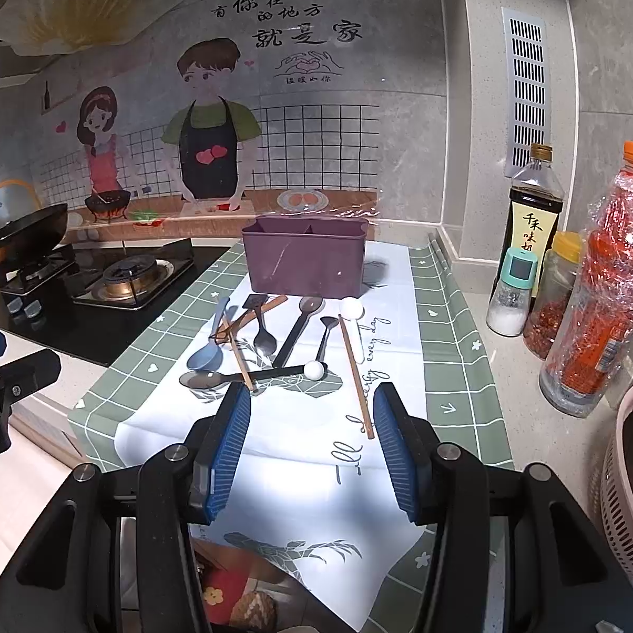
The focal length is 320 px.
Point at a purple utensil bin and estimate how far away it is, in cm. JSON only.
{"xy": [293, 254], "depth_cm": 47.9}
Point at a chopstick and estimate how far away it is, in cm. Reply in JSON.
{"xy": [364, 404], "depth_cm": 31.6}
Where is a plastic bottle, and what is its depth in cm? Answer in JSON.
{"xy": [536, 195], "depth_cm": 34.7}
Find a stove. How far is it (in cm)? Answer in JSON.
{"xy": [83, 304], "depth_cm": 51.0}
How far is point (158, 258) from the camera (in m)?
0.670
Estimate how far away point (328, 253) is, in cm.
46.6
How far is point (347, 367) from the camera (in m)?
0.369
